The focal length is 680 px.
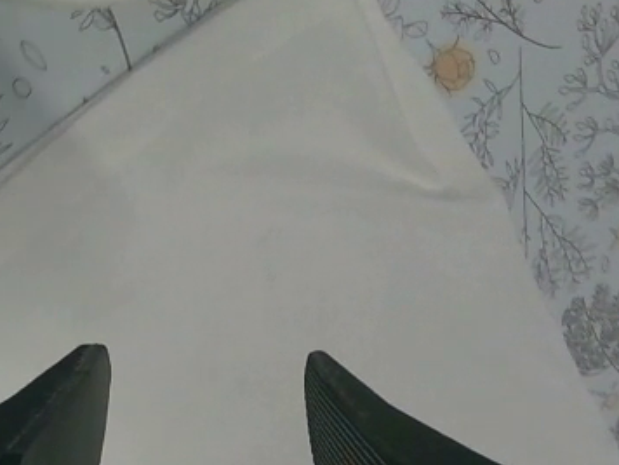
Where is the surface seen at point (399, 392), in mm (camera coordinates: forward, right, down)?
(331, 42, 77)

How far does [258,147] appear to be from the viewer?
10.45 inches

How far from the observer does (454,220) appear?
31.7 cm

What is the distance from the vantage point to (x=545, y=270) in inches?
13.80

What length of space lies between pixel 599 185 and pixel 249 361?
190 mm

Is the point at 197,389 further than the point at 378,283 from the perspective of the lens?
No

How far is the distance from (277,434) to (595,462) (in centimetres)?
21.2

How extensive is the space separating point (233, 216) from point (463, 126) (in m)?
0.11

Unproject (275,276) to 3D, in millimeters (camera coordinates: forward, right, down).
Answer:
(284, -14, 18)

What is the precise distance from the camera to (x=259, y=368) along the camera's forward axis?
293mm

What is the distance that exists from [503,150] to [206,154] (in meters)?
0.14

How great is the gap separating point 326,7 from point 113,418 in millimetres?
181

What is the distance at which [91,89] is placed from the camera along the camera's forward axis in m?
0.23

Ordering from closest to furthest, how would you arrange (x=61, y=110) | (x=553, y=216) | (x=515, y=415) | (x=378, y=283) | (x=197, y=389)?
(x=61, y=110) → (x=197, y=389) → (x=378, y=283) → (x=553, y=216) → (x=515, y=415)

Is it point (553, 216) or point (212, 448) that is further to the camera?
point (553, 216)

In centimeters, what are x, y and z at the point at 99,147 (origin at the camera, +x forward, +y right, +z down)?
(23.8, -7.4, -3.0)

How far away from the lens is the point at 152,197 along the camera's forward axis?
25.1 centimetres

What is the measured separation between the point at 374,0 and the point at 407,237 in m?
0.10

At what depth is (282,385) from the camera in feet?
0.98

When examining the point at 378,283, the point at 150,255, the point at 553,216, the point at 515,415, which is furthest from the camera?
the point at 515,415

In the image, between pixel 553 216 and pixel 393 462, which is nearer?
pixel 393 462

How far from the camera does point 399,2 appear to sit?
0.28 metres

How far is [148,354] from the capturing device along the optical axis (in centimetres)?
26.7
